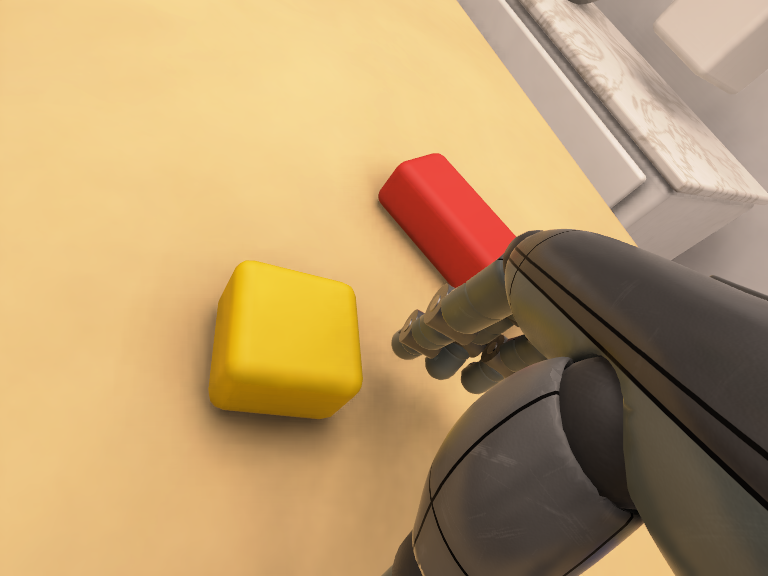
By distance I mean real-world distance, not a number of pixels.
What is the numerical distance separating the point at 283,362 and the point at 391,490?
88 millimetres

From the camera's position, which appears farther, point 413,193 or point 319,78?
point 319,78

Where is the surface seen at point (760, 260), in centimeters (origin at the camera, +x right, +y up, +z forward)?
(117.5, 8.6, 149.7)

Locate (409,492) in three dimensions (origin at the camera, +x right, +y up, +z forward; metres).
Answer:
(0.012, -0.099, 0.232)

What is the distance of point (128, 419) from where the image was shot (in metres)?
0.19

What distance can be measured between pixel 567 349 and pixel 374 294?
20.4 cm

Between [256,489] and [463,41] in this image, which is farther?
[463,41]

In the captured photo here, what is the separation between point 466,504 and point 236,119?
299 mm

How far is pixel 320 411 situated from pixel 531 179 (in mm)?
391

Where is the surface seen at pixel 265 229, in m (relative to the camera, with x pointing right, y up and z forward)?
(-0.069, 0.034, 0.279)

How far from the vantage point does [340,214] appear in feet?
1.05

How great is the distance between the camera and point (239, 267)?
0.21m

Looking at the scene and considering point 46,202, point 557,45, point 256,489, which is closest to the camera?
point 256,489

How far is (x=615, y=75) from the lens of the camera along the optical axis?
116.3cm

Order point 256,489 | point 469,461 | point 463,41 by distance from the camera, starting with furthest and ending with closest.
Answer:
point 463,41
point 256,489
point 469,461

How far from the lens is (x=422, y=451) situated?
24.9 cm

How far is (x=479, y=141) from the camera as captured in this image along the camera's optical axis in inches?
19.63

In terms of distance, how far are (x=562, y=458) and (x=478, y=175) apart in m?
0.40

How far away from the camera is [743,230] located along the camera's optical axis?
1526 millimetres

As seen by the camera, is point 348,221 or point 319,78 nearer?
point 348,221

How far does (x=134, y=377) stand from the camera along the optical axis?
0.646ft

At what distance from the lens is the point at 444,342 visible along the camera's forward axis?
200mm

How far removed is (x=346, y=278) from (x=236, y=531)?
14.9 centimetres
